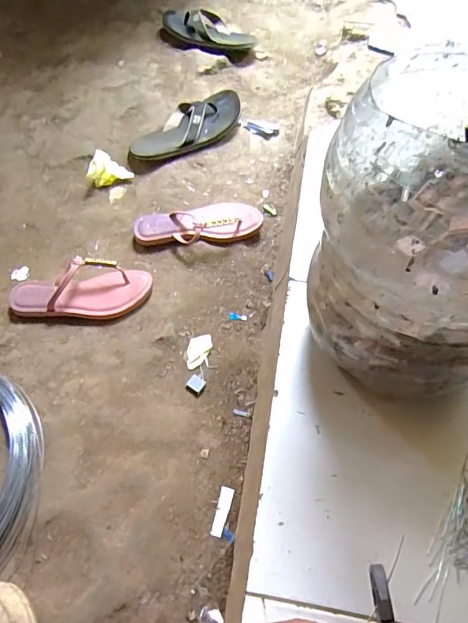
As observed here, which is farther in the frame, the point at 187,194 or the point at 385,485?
the point at 187,194

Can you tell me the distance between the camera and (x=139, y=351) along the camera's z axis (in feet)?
2.334

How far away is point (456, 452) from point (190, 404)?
352 mm

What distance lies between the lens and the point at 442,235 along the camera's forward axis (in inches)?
17.67

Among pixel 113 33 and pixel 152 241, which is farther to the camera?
pixel 113 33

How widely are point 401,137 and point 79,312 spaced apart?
1.868 feet

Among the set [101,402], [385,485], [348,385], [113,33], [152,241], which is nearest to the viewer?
[385,485]

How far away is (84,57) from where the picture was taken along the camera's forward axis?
1104mm

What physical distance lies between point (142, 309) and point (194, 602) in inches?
16.28

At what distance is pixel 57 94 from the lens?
103.0 centimetres

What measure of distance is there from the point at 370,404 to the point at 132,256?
477 millimetres

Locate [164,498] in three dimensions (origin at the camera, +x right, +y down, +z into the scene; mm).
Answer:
(-89, 239, 592)

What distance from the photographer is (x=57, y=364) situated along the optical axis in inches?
27.54

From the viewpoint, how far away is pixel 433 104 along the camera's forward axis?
492 mm

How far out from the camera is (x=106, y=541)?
1.851 ft

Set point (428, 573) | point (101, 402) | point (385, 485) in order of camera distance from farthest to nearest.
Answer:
point (101, 402) → point (385, 485) → point (428, 573)

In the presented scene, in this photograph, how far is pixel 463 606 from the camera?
0.442 meters

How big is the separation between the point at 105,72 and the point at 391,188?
3.135ft

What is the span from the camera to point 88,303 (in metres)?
0.749

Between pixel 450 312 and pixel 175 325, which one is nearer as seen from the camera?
pixel 450 312

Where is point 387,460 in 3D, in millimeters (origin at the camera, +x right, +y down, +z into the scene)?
(174, 168, 524)

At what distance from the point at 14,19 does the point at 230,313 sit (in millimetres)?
1021

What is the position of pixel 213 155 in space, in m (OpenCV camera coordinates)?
(-0.041, -0.319, 0.944)
